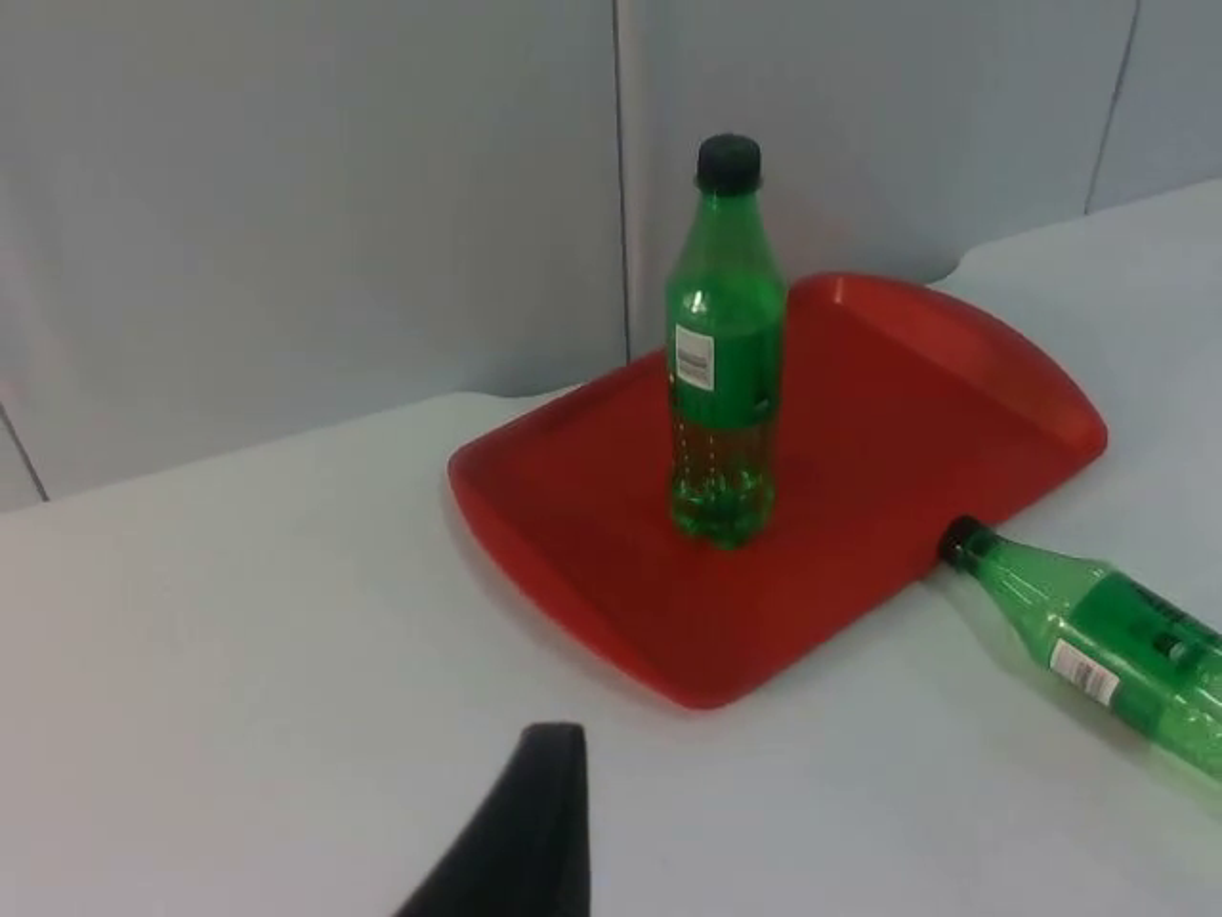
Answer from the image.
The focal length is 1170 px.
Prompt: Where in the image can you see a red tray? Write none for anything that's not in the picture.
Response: <898, 432>

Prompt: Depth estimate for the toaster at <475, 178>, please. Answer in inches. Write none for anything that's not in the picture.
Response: none

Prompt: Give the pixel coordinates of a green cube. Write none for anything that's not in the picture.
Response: none

